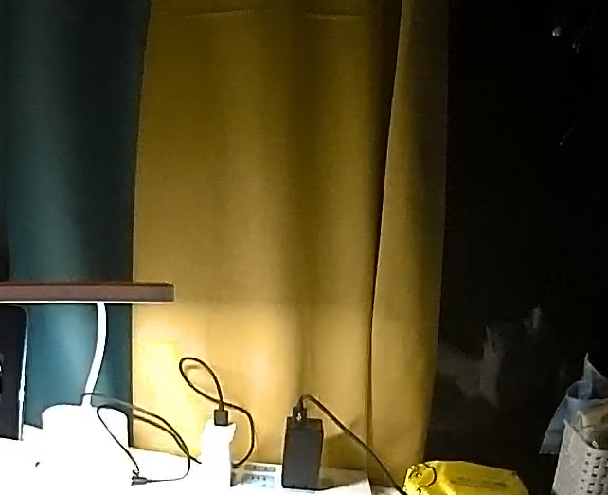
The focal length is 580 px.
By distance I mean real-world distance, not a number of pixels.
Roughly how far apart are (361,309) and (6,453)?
393mm

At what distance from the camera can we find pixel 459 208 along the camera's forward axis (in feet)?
1.927

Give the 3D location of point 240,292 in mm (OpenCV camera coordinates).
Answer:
(-65, 45, 590)

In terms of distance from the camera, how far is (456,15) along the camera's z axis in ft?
1.847

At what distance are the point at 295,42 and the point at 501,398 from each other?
0.429 metres

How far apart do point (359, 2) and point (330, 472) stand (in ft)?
1.594

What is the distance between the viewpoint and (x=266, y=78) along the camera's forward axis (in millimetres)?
542

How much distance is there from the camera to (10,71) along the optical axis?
1.911 feet

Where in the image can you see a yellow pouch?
[471,485]

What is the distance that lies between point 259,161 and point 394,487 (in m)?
0.382

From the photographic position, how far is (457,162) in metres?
0.583

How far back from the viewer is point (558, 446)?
0.583 metres

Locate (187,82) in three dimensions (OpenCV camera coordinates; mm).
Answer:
(-114, -166, 559)

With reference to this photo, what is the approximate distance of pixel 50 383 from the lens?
23.90 inches

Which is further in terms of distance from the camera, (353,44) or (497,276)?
(497,276)

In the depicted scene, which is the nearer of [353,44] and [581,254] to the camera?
[353,44]

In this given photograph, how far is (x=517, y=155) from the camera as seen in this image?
58.4cm

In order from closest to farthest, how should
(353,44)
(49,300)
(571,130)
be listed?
1. (49,300)
2. (353,44)
3. (571,130)
